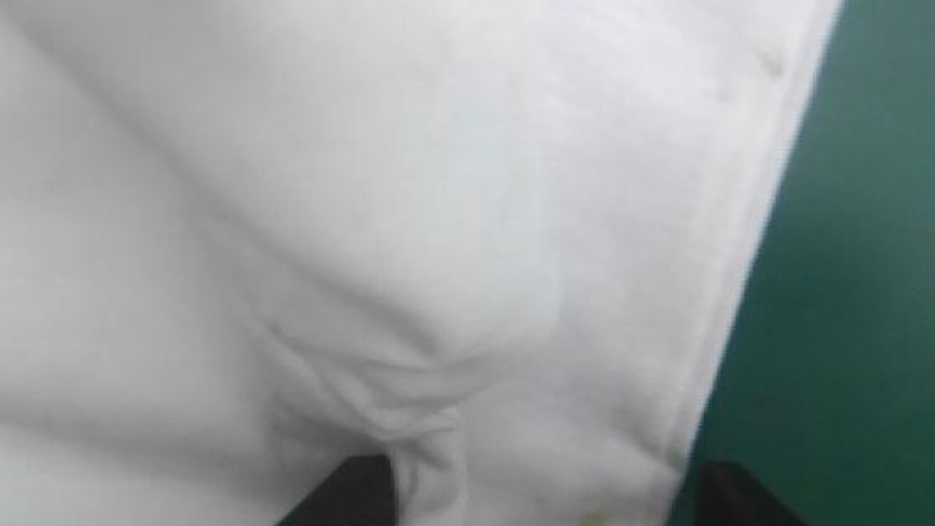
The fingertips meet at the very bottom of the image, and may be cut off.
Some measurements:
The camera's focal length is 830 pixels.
[request] How far laterally do the gripper fingers have to travel to be aligned with the white fabric at pixel (456, 113)? Give it in inches. Reply in plain English.
[reply] Something like 0.4 inches left.
